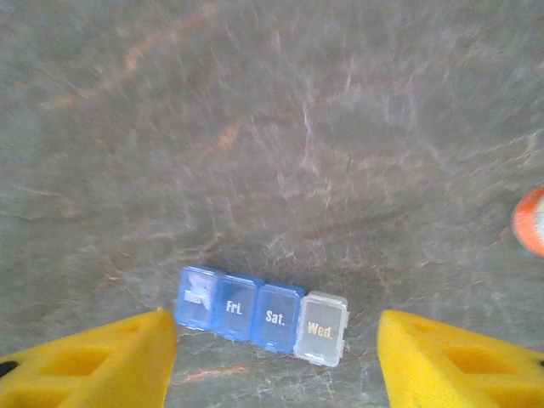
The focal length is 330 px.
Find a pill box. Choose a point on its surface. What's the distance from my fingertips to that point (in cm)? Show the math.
Where the fingertips would meet: at (276, 326), depth ≈ 9.3 cm
Pill box: at (262, 314), depth ≈ 21.3 cm
Ahead = object depth - fingertip depth = 21.3 - 9.3 = 12.0 cm
Right of the fingertips ≈ -0.9 cm
Down from the fingertips ≈ 3.8 cm
Total distance = √(ahead² + right² + down²) = √(12.0² + (-0.9)² + 3.8²) = 12.6 cm
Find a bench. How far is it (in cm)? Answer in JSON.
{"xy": [297, 127], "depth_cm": 23.5}
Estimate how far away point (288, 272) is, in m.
0.23
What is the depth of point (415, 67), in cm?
21.6
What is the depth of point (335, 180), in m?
0.23
